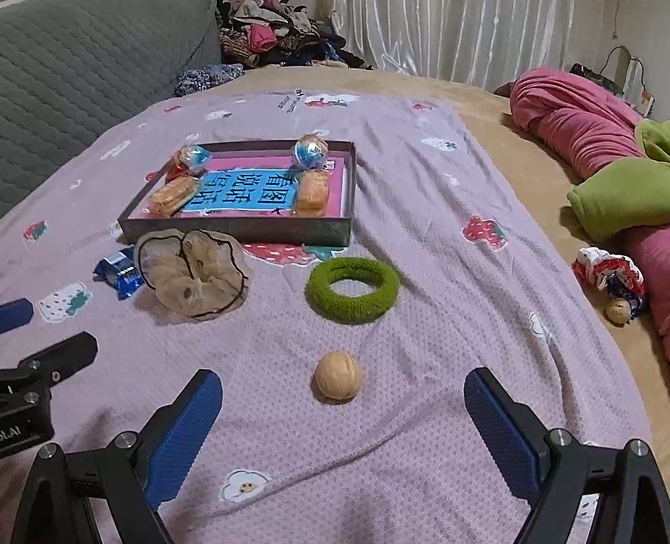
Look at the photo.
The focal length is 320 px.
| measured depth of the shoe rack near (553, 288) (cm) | Can't see any shoe rack |
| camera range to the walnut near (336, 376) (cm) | 20.4 |
